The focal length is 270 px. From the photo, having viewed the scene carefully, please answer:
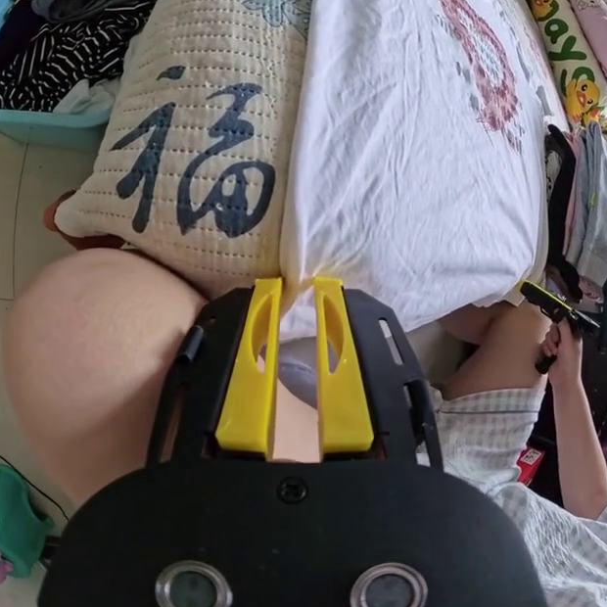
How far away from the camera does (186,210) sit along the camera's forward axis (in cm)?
16.1

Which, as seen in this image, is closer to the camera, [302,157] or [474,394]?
[302,157]

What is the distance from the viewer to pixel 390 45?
0.202m

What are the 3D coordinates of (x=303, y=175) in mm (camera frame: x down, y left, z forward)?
(-88, -1, 177)

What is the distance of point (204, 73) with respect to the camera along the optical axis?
143 millimetres

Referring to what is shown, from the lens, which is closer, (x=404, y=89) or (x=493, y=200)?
(x=404, y=89)

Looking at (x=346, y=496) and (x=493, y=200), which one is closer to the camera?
(x=346, y=496)

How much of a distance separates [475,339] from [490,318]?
2.87 inches

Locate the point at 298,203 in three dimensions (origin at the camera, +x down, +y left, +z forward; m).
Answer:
(-0.068, 0.003, 0.178)

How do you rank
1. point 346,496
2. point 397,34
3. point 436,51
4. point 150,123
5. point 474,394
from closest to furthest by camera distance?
point 346,496 < point 150,123 < point 397,34 < point 436,51 < point 474,394

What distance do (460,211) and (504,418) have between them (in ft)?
1.398

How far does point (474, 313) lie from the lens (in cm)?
63.0

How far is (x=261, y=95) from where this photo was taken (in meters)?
0.159

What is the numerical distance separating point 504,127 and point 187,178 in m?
0.532

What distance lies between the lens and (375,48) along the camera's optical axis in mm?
196

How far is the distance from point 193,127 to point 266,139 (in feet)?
0.169

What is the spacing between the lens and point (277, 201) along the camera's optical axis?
7.08 inches

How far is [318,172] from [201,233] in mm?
97

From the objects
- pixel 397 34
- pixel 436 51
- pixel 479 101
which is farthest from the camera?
pixel 479 101

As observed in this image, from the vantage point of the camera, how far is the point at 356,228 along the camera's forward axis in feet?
0.724

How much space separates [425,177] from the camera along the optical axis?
0.830ft

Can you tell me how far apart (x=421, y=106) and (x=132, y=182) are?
0.966ft

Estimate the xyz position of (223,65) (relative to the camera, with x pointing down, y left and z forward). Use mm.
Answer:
(-168, 57, 144)
